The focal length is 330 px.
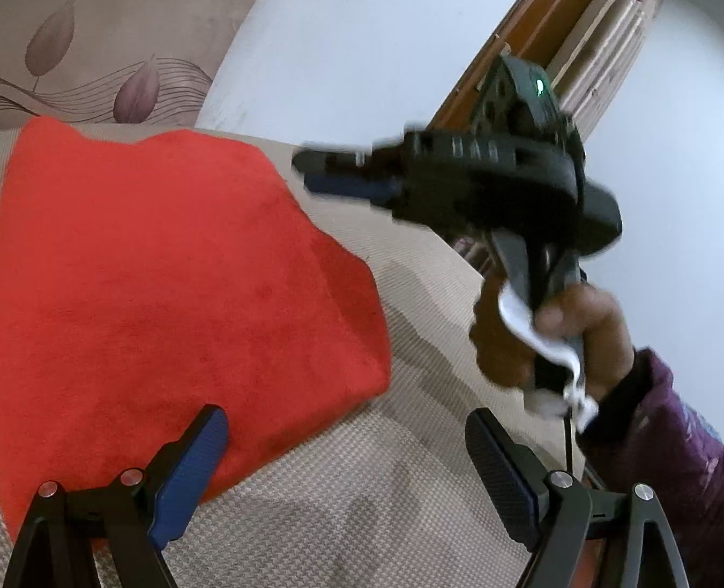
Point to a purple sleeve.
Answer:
(693, 465)

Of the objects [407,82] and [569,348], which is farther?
[407,82]

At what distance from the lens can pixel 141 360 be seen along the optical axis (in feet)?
0.36

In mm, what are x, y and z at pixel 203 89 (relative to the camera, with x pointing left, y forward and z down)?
(197, 328, -268)

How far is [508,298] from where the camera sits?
0.16m

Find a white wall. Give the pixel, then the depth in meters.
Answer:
(344,36), 0.400 meters

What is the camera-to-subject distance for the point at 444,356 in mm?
249

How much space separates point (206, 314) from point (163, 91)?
34.4cm

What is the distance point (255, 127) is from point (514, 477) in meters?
0.52

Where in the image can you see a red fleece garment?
(157, 288)

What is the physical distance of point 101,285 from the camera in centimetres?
11.8

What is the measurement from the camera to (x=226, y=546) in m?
0.08

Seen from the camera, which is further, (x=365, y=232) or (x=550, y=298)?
(x=365, y=232)

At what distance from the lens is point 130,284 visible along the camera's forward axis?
0.422 ft

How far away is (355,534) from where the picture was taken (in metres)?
0.10

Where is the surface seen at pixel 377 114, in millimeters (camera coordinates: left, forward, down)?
(-33, 588, -359)

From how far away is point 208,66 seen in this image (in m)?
0.31

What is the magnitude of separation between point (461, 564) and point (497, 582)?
0.103 ft

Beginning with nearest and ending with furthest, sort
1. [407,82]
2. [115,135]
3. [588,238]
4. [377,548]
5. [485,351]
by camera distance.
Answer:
[377,548] → [588,238] → [485,351] → [115,135] → [407,82]

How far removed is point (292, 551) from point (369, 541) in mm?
33
